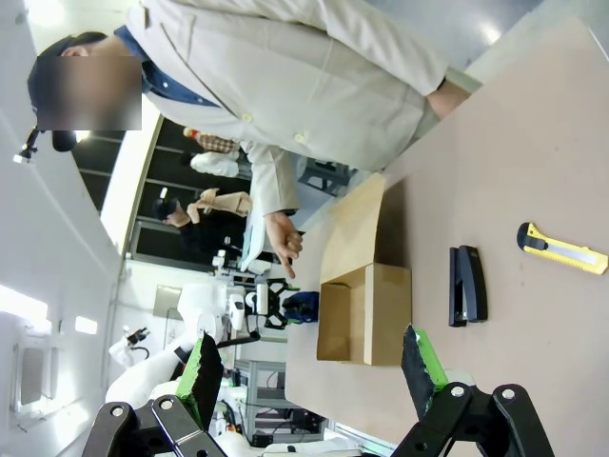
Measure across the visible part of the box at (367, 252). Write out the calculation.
Physical size ≈ 41.0 cm
Edges: (362, 363), (371, 176)
Apparent size = sqrt((371 - 362)^2 + (363 - 176)^2) = 187 px
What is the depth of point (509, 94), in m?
0.442
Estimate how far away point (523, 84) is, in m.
0.412
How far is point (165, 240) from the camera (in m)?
6.011
